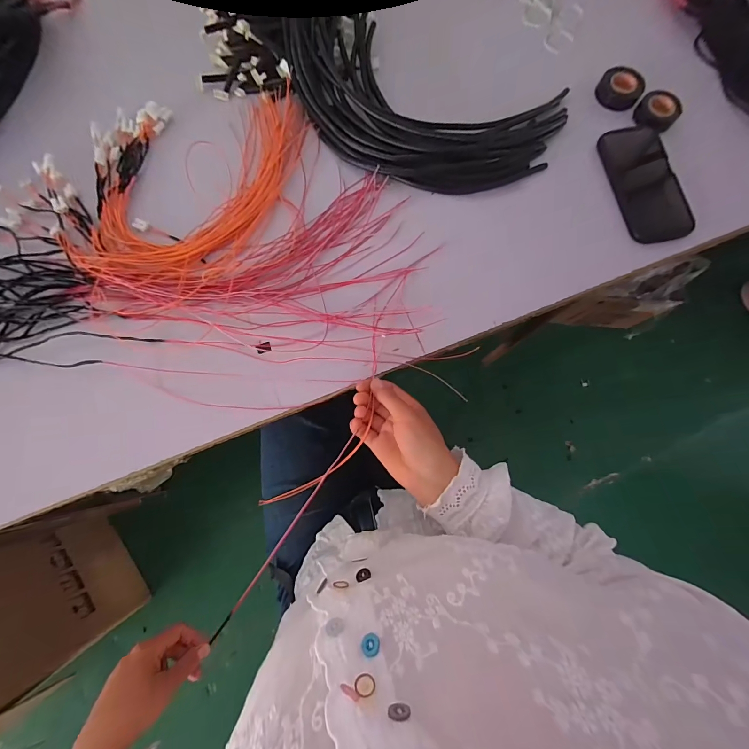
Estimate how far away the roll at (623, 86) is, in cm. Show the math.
Endpoints: (594, 88), (644, 88)
True size ≈ 7.3 cm
Apparent size = 644 - 594 = 50 px
Focal length ≈ 340 px
Distance = focal length × true size / apparent size = 340 × 7.3 / 50 = 49.6 cm
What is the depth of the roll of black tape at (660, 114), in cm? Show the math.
Endpoints: (638, 102), (679, 117)
True size ≈ 6.2 cm
Apparent size = √((679 - 638)² + (117 - 102)²) = 44 px
Distance = focal length × true size / apparent size = 340 × 6.2 / 44 = 47.9 cm
